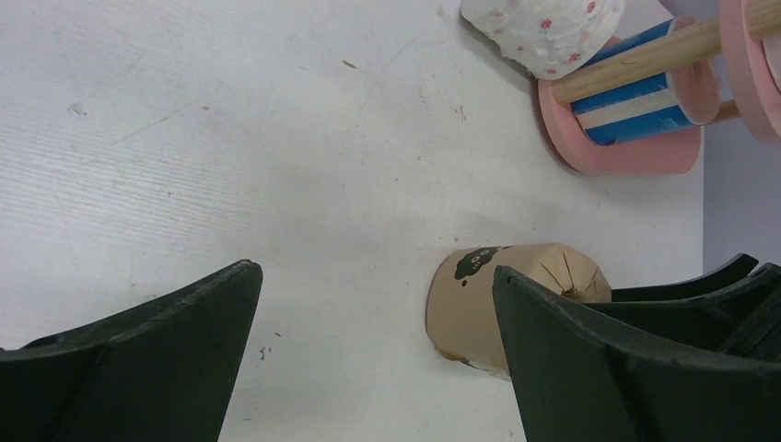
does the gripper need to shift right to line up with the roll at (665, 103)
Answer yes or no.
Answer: yes
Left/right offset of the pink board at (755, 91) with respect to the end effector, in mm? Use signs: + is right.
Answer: 286
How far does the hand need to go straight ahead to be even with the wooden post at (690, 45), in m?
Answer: 0.246
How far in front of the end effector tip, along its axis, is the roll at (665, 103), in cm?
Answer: 25.5
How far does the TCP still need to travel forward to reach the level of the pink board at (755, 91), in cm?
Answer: 19.4
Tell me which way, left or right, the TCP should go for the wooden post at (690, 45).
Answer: right
